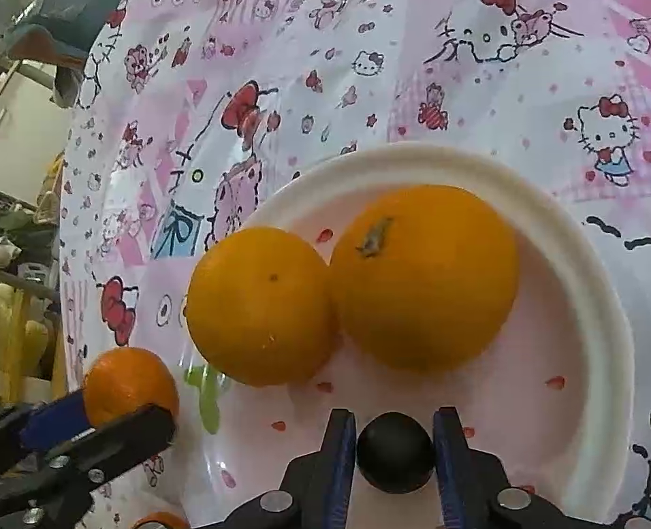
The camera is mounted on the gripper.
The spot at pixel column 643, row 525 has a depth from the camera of 2.0 inches.
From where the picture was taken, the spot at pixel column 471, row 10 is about 6.8 inches away.
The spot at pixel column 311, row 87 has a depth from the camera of 8.7 inches.
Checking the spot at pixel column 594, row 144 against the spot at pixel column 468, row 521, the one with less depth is the spot at pixel column 468, row 521.
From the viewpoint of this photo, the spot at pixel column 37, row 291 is 48.2 inches away.
